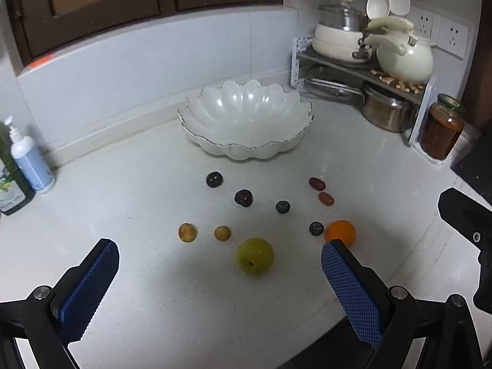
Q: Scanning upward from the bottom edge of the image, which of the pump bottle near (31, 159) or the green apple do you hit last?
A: the pump bottle
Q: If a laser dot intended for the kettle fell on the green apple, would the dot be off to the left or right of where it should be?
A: left
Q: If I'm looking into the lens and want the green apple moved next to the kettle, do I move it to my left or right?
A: left
